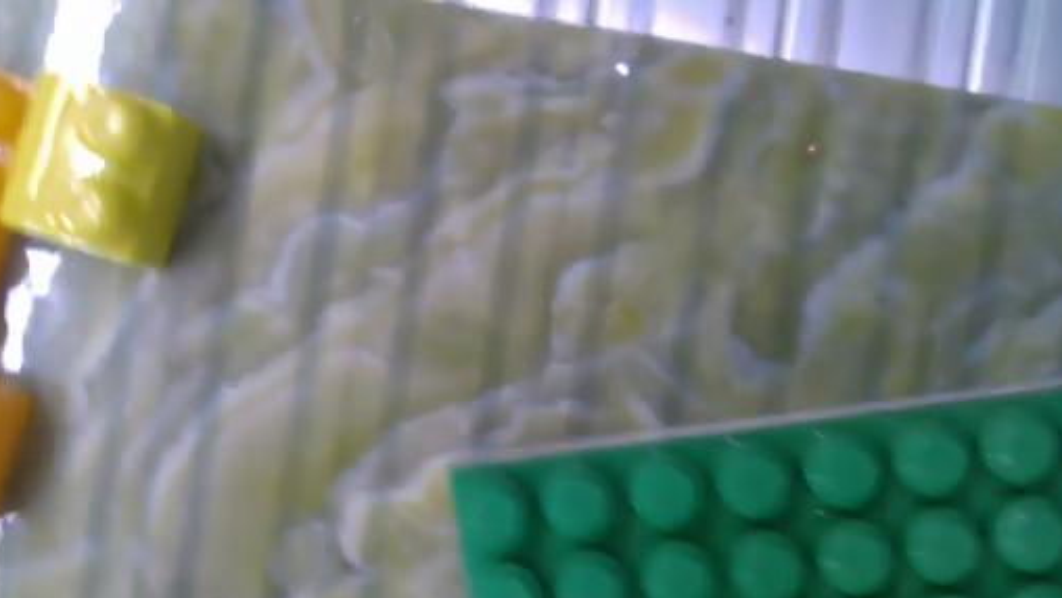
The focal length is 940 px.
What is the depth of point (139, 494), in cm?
40.9
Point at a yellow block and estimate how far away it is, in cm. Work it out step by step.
Position in the image: (109, 147)
Opposite edges: (78, 250), (124, 95)
Span in pixels = √((124 − 78)² + (250 − 95)²) = 162 px
Physical span ≈ 6.0 cm
Depth = focal length × physical span ÷ span in pixels = 940 × 6.0 ÷ 162 = 34.8 cm
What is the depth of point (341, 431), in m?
0.406
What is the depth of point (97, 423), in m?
0.409
